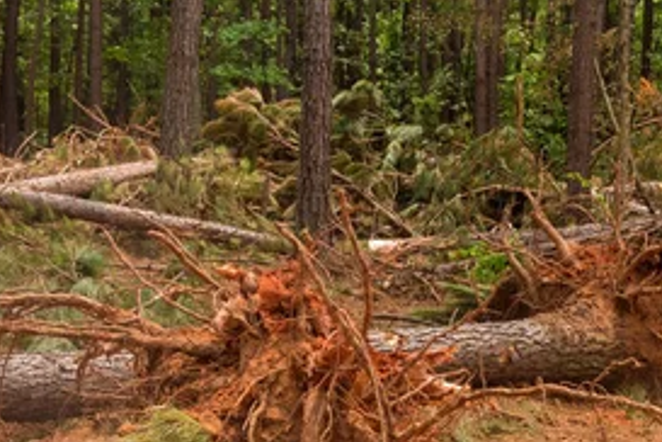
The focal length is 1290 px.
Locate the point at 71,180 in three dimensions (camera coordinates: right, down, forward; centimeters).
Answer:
(-251, -38, 1260)

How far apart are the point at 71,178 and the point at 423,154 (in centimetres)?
462

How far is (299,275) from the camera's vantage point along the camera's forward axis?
5153 millimetres

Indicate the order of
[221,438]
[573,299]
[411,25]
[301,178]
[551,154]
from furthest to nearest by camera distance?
[411,25]
[551,154]
[301,178]
[573,299]
[221,438]

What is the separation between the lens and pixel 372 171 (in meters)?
14.7

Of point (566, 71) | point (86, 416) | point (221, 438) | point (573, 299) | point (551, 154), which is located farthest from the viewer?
point (551, 154)

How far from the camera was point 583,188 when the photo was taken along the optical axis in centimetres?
1328

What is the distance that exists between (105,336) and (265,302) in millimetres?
736

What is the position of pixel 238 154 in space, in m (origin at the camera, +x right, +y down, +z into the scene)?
(-1.11, -0.80, 15.71)

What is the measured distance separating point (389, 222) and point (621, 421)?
6.26m

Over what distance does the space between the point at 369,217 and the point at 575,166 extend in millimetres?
2225

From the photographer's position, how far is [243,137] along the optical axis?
51.6 feet

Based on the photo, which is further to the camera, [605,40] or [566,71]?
[566,71]

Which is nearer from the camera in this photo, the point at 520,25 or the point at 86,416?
the point at 86,416

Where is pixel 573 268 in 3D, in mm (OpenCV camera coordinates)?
(1574, 306, 8282)

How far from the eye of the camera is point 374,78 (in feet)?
81.9

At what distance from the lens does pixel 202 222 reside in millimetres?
12067

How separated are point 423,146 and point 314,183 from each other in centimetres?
442

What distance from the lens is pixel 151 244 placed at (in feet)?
40.3

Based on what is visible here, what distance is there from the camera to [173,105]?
48.9ft

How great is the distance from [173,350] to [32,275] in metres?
4.29

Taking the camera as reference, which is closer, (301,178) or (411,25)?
(301,178)

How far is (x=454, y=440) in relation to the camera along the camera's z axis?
6728 millimetres
